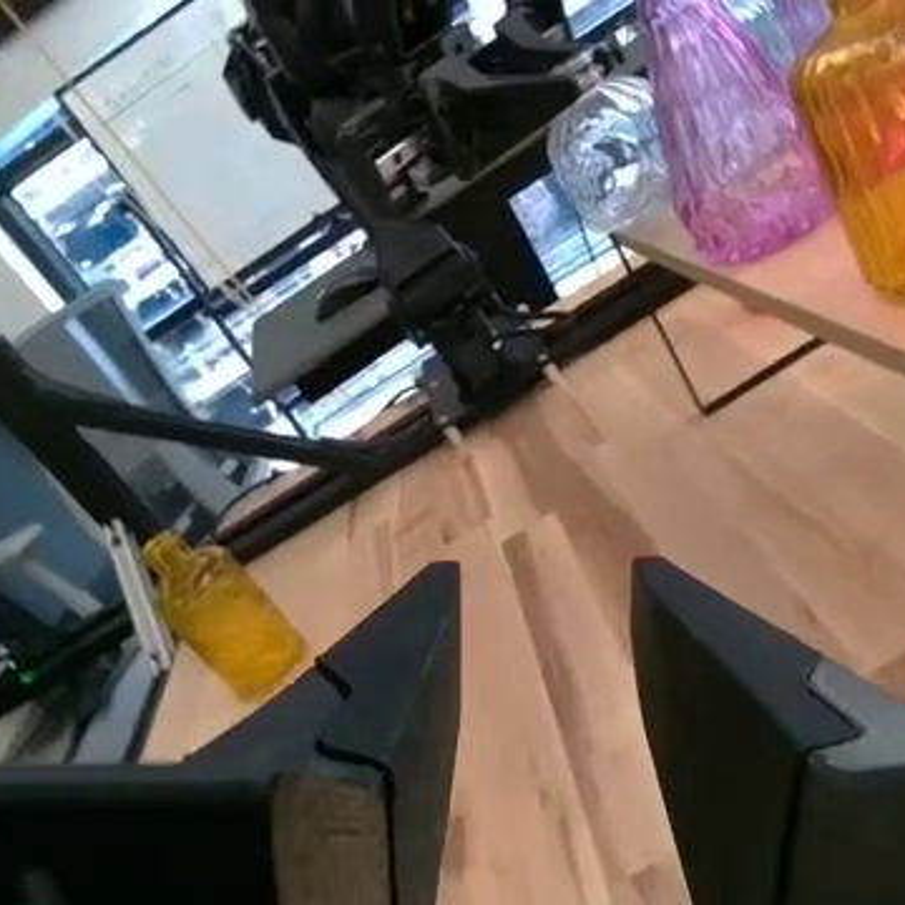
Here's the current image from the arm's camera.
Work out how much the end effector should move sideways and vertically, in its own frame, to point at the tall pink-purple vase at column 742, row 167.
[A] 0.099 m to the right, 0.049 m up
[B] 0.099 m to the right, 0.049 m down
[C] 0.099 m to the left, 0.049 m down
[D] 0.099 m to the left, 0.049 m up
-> [A]
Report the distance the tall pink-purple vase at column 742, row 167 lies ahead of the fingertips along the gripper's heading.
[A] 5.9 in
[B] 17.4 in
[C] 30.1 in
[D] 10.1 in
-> [D]
